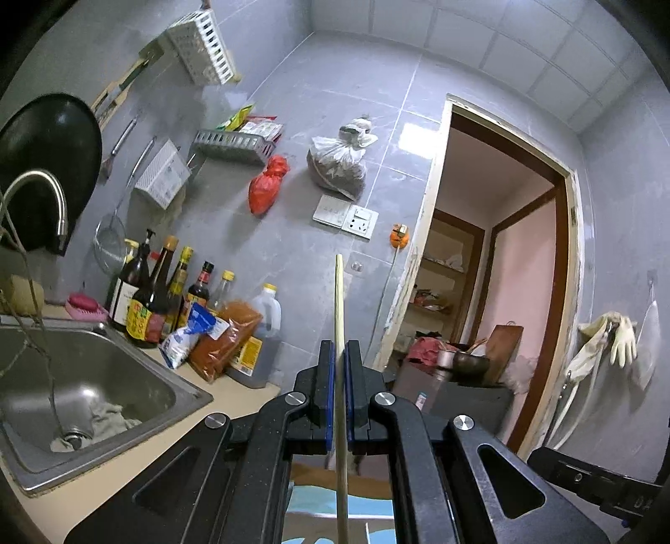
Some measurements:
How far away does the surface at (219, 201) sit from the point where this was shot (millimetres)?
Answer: 726 mm.
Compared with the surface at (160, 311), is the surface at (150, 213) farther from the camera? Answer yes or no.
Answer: Yes.
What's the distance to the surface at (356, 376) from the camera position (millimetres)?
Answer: 92 mm.
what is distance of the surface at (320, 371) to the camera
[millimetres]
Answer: 94 mm.
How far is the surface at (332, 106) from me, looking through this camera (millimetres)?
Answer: 780 mm.
